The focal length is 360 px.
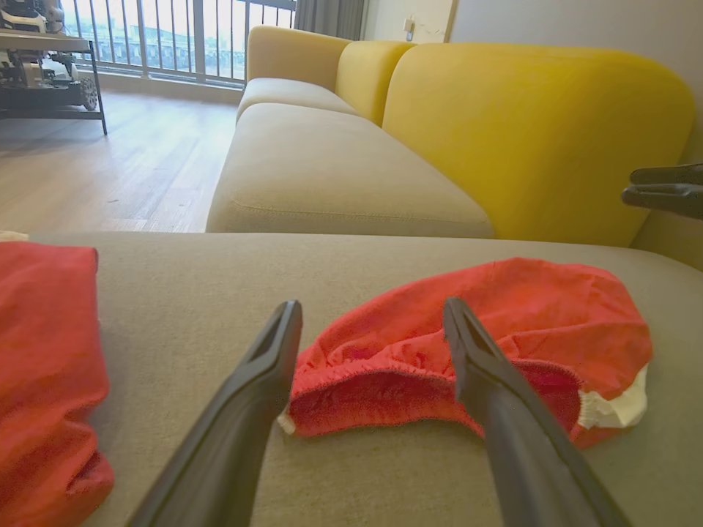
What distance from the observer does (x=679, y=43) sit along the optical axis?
64.7cm

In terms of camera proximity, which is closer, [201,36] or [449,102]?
[449,102]

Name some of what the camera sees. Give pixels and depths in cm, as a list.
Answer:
- railing (194, 36): 276.5 cm

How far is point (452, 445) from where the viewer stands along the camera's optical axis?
222mm

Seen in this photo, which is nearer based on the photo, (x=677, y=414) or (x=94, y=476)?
(x=94, y=476)

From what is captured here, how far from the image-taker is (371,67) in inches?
62.40

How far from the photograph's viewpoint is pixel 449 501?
19.5cm

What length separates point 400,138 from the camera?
126.3cm

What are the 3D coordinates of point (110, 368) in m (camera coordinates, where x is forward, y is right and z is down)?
(0.240, -0.158, 0.069)

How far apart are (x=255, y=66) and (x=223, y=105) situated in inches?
27.61

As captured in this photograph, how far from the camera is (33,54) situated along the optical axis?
6.302 feet

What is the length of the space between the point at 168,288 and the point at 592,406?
33.1 centimetres

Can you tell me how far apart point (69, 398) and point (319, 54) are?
8.093ft

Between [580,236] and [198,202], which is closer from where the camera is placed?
[580,236]

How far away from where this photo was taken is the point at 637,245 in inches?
28.73

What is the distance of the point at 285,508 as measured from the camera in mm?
183

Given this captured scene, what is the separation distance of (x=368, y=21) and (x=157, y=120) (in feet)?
5.338

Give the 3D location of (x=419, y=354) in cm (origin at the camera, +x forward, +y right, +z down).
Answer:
(23.7, 4.4, 6.0)
